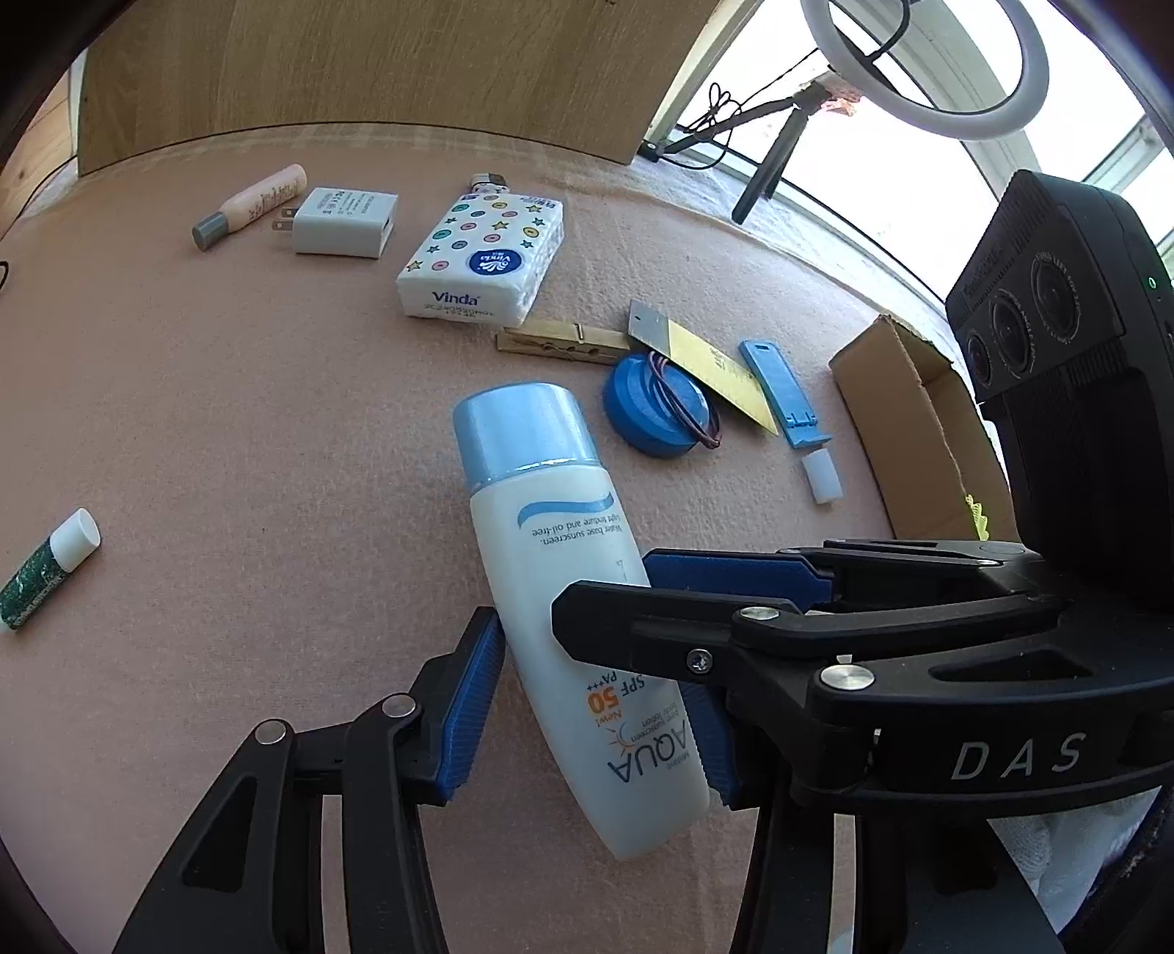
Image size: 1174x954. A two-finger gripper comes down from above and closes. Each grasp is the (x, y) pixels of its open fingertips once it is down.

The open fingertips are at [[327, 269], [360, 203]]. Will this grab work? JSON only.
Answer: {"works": true}

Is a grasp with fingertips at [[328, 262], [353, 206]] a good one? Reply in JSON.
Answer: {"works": true}

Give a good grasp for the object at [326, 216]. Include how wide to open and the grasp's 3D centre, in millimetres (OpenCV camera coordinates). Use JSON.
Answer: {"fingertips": [[287, 235], [404, 234]], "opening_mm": 63, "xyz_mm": [-122, -133, 171]}

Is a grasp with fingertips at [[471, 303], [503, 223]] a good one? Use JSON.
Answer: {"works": false, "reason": "finger_hits_object"}

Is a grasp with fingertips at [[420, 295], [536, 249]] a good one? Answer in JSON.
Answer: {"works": false, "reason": "too_narrow"}

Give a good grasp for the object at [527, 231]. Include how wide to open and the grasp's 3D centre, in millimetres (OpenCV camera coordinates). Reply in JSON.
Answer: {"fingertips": [[406, 249], [558, 301]], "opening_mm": 78, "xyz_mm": [-51, -106, 186]}

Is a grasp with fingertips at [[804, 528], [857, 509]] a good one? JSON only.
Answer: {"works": false, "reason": "misses"}

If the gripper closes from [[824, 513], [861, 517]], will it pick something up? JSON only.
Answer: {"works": false, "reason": "slips"}

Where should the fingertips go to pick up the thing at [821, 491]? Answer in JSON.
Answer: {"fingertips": [[787, 473], [839, 470]]}

